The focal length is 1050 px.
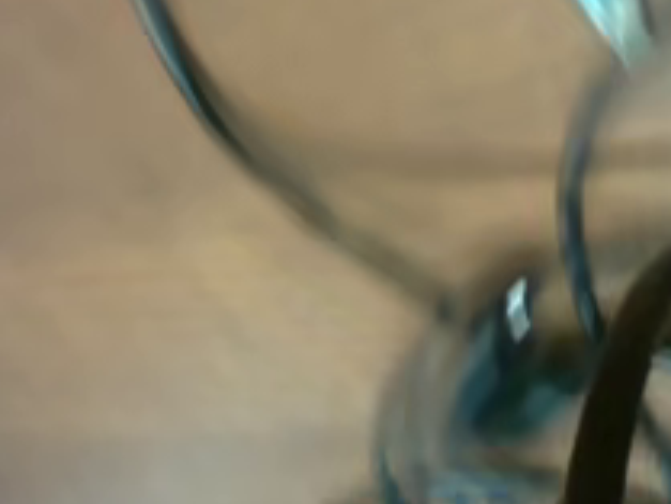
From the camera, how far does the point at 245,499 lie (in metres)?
0.34

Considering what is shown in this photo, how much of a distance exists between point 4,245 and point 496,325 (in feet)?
0.52

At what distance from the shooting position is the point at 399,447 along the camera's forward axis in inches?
11.30

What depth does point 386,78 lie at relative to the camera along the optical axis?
0.22m

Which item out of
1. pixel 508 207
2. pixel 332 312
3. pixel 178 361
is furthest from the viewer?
pixel 178 361

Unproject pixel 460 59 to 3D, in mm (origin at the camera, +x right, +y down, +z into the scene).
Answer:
(25, -39, 210)

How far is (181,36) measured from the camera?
9.83 inches

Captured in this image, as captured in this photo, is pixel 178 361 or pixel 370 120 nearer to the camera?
pixel 370 120

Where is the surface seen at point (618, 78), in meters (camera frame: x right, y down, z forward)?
(0.054, -0.033, 0.192)

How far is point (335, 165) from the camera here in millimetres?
245

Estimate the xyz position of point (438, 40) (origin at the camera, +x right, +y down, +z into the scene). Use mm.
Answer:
(21, -43, 211)

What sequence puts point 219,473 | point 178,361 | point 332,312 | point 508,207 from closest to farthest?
point 508,207
point 332,312
point 178,361
point 219,473

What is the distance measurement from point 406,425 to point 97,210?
0.329 feet

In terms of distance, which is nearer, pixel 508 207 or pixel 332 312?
pixel 508 207

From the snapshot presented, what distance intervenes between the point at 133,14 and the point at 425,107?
0.248 ft

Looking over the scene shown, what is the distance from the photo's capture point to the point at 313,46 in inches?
9.06

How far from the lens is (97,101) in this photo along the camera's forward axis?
277mm

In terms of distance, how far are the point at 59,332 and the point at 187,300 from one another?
6.0cm

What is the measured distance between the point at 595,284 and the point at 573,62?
52 millimetres

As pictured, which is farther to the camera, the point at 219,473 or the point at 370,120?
the point at 219,473

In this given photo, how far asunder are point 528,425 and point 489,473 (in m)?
0.02

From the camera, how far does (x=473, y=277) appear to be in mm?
239

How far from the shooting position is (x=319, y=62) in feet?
0.76
